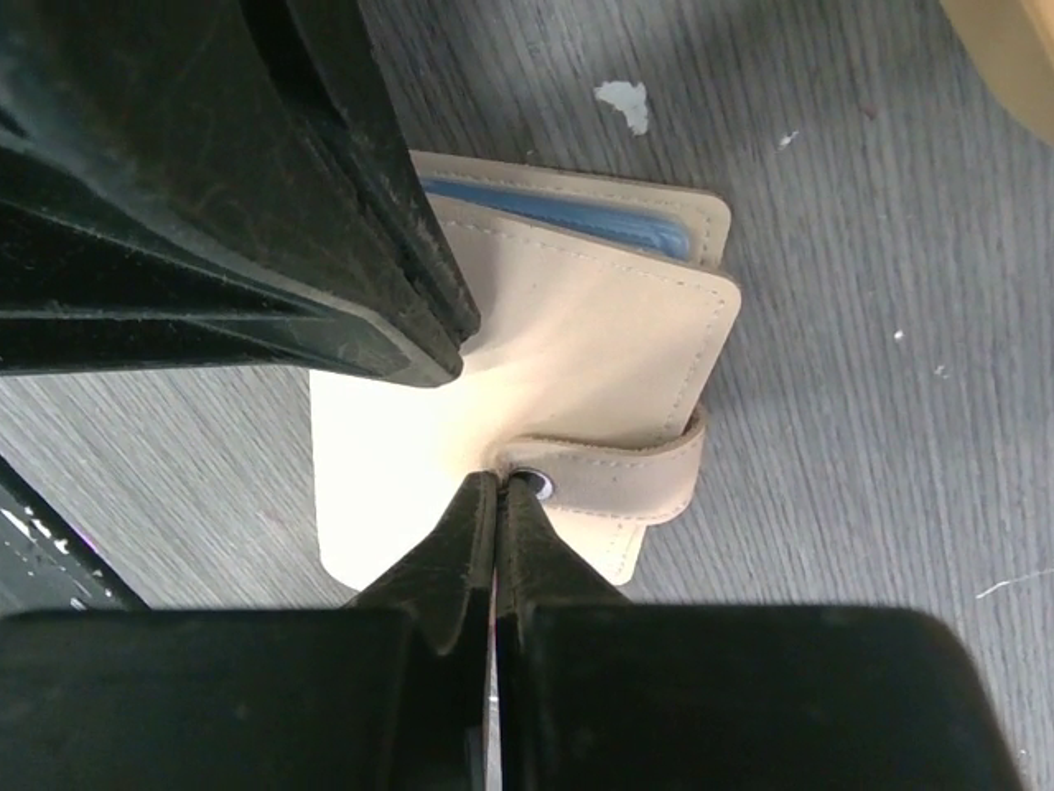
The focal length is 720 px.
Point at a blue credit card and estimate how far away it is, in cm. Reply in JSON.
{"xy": [636, 229], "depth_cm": 12.5}
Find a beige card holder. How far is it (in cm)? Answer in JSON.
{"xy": [592, 353], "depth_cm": 13.3}
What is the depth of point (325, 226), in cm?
7.3
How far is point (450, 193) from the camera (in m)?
0.128
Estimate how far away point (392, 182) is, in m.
0.088
